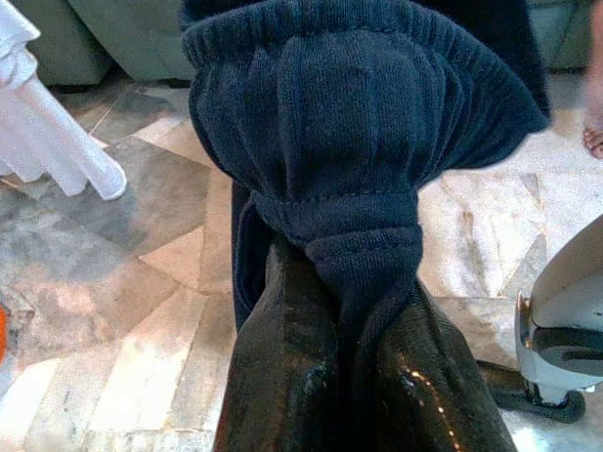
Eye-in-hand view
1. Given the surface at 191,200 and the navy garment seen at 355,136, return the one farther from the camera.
surface at 191,200
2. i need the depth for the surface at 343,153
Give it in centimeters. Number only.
6.4
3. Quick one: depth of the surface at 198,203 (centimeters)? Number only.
100.9
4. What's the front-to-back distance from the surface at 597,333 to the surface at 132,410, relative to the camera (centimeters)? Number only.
40.5
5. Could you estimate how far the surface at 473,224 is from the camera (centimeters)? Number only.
87.0
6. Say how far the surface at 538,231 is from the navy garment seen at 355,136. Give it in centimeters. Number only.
92.6
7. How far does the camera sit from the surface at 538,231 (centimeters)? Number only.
83.9
